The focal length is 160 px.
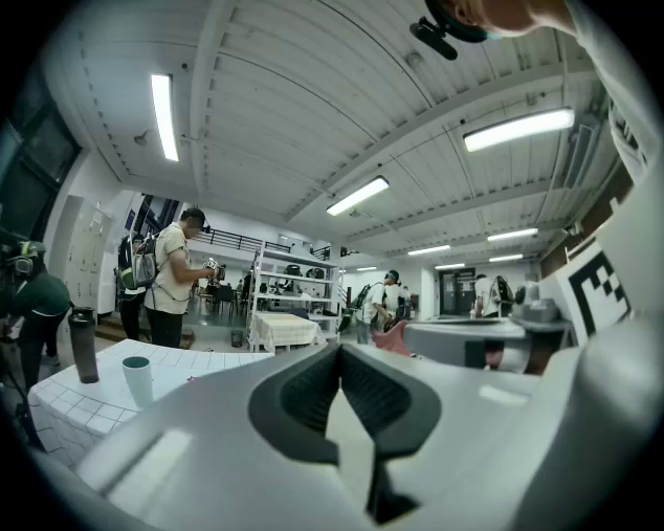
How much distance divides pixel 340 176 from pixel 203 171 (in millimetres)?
2284

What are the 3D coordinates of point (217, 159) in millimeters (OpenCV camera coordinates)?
(-1762, -1617, 1853)

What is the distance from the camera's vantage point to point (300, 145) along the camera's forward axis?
1.727 meters

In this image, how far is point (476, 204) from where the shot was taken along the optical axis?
217.8 cm

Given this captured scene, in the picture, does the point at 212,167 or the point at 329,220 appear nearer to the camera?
the point at 212,167

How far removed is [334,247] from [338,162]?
2744 millimetres

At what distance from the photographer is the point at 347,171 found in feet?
6.632

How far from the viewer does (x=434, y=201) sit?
2614 mm

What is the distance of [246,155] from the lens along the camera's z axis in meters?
1.806

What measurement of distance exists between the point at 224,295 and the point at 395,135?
490.5 centimetres

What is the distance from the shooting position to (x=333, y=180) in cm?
225.6

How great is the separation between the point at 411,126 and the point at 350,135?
0.697m

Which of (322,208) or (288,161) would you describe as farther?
(322,208)

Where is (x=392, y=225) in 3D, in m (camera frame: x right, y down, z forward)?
(1.454, -0.969, 3.615)

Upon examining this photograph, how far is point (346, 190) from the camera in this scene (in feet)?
8.540

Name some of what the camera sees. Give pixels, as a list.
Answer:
- bottle (83, 346)
- cup (136, 378)

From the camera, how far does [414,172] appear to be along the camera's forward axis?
6.546 feet

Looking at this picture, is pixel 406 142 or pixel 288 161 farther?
pixel 288 161
